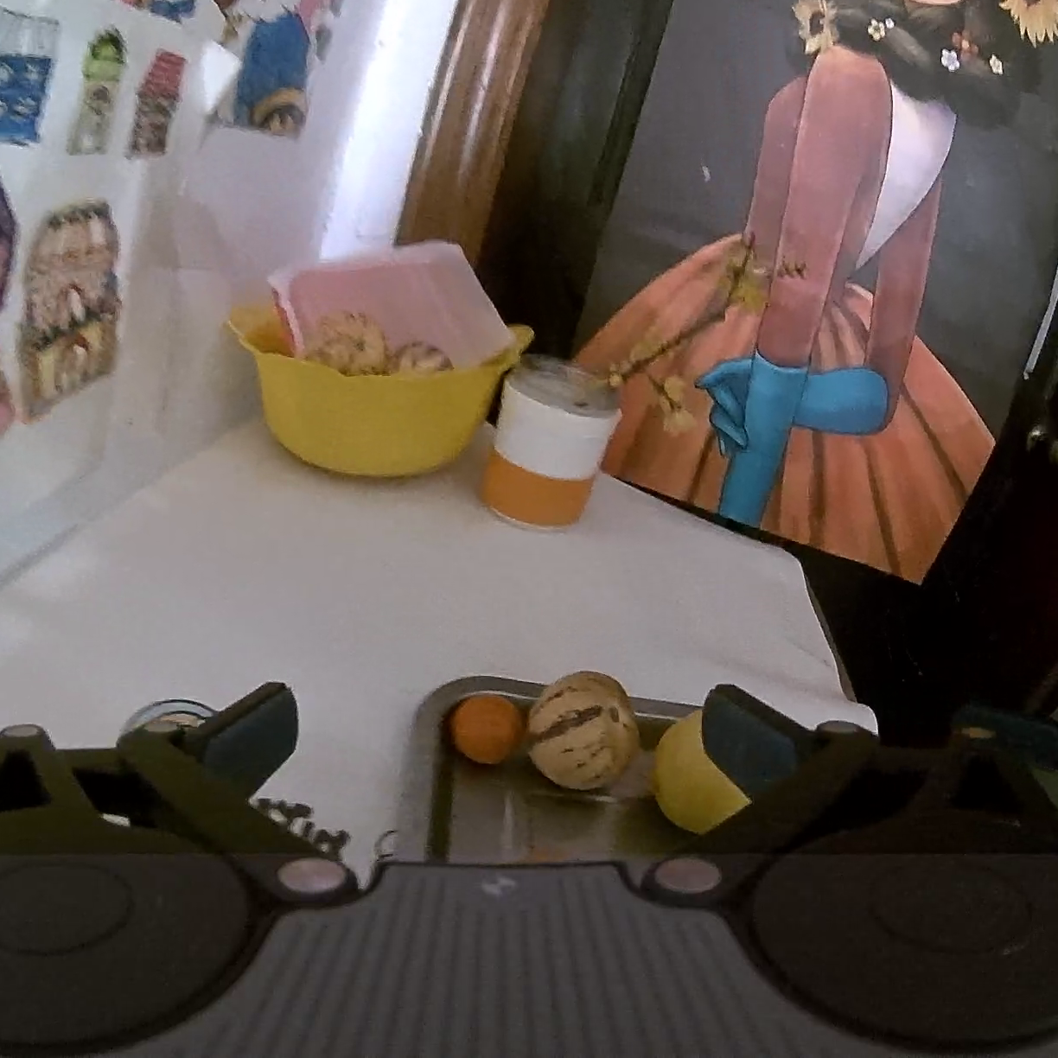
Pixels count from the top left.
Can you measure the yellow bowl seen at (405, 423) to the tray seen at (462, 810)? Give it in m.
Close to 0.250 m.

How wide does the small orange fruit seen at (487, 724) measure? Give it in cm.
roughly 3.0 cm

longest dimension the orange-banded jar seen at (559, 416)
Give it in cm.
Roughly 11.7 cm.

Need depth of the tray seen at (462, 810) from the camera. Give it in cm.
Somewhere near 23.9 cm.

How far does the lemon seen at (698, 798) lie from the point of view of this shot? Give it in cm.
23.1 cm from the camera.

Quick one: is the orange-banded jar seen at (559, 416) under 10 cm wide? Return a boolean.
true

